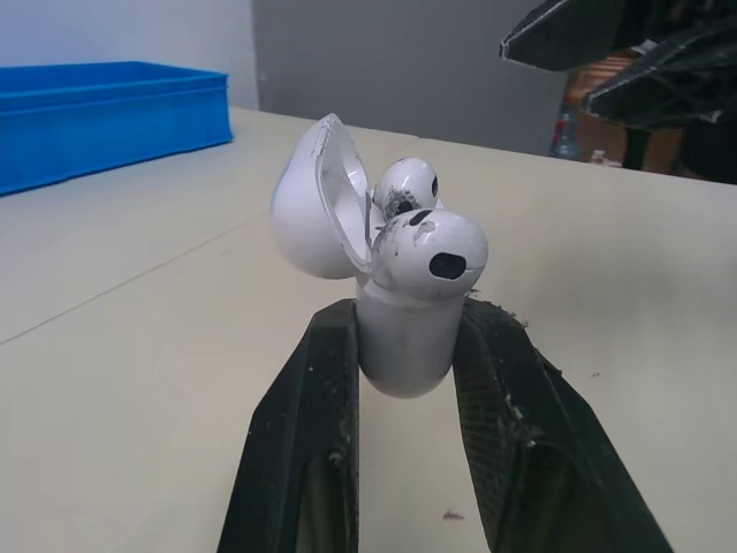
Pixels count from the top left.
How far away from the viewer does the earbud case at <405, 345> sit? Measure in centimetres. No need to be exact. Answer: 8 centimetres.
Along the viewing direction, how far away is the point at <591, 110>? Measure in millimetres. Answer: The depth is 136 millimetres.
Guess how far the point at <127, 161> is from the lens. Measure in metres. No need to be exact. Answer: I'd say 0.49 metres.
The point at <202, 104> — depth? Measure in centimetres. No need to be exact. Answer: 54 centimetres from the camera.
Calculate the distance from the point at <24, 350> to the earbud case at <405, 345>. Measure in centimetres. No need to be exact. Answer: Looks like 22 centimetres.
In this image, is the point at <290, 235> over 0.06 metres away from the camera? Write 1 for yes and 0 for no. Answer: 1
